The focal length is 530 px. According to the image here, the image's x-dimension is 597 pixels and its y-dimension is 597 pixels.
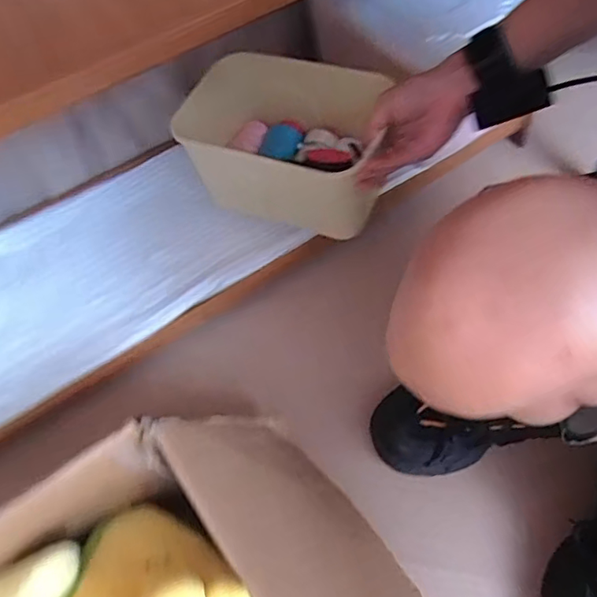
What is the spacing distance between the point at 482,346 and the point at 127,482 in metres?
0.36

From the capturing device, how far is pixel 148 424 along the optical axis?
16.31 inches

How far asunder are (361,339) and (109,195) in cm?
44.1

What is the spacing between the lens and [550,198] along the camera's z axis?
0.22 metres

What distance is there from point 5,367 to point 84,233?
0.22 metres

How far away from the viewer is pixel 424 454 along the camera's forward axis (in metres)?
0.59

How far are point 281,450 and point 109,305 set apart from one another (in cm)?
33.0

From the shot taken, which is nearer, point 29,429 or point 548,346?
point 548,346

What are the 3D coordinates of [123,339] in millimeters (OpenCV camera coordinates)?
(-223, 52, 671)

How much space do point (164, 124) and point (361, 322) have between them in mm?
428

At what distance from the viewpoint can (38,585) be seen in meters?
0.39

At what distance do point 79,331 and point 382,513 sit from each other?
17.36 inches

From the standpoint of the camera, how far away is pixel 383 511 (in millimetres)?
600

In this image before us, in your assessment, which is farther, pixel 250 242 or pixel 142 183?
pixel 142 183

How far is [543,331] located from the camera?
7.98 inches

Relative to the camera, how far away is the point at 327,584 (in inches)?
15.98

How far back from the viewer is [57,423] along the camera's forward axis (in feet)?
2.18

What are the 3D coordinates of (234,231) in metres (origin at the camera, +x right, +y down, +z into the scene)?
(-0.092, -0.095, 0.752)

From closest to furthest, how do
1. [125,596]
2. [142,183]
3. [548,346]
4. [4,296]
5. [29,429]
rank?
1. [548,346]
2. [125,596]
3. [29,429]
4. [4,296]
5. [142,183]

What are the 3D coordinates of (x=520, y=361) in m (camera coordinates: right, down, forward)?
(0.088, 0.025, 0.208)

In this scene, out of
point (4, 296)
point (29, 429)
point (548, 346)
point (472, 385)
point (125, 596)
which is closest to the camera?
point (548, 346)

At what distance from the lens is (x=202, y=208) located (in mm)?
784

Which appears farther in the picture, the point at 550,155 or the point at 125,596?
the point at 550,155
